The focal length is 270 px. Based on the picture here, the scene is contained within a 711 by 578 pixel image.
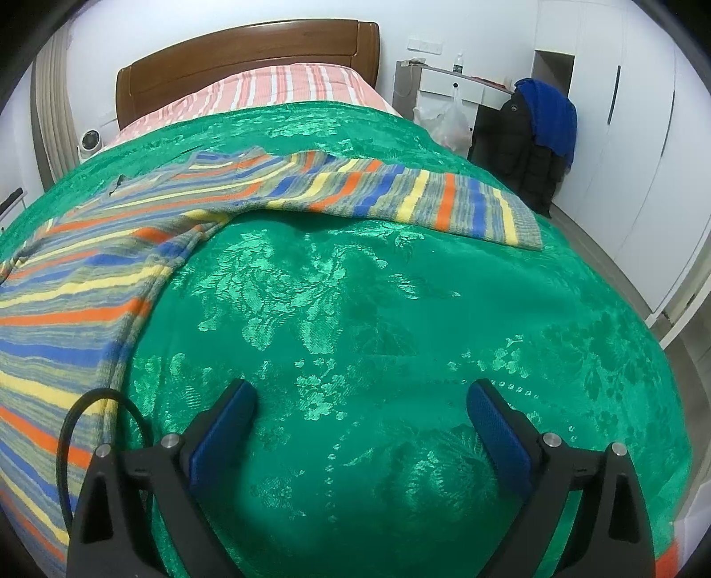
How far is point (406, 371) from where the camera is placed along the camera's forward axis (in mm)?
113

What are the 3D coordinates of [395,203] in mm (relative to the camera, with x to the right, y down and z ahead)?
(29, -82, 209)

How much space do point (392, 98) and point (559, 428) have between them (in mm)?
2058

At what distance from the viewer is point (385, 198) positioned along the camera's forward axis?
0.697ft

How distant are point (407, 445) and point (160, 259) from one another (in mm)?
177

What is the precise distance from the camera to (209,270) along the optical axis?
14.8 cm

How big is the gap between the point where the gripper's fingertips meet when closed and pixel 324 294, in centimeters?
4.8

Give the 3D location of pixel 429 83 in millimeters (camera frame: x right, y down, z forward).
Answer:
(386, -1219, 1105)

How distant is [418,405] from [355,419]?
0.026 metres

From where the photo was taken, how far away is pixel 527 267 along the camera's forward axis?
159mm

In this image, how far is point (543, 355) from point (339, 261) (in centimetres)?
12.6

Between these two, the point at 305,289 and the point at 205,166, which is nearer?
the point at 305,289

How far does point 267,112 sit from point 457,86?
1162 millimetres

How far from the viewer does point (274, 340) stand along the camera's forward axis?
11.9cm

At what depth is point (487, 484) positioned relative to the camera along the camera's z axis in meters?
0.081

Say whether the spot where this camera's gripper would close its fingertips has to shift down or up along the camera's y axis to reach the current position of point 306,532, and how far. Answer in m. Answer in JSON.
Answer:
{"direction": "down", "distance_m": 0.040}

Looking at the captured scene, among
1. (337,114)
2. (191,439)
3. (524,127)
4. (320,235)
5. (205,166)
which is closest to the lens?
(191,439)

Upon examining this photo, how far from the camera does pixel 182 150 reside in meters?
0.379

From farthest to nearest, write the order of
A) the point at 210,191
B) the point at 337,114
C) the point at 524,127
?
the point at 524,127
the point at 337,114
the point at 210,191

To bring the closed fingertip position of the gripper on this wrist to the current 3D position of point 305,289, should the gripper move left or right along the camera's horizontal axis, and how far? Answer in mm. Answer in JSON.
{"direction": "left", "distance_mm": 30}

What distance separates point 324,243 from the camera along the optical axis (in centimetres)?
17.5

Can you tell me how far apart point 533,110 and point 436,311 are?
178.1cm

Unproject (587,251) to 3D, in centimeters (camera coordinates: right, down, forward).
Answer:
(154.8, -36.6, 135.9)

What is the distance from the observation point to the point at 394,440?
0.093 m

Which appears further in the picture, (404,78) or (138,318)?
(404,78)

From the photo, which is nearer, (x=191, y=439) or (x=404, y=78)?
(x=191, y=439)

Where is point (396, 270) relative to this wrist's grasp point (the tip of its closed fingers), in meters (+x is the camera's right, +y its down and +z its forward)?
(0.020, -0.057, 0.026)
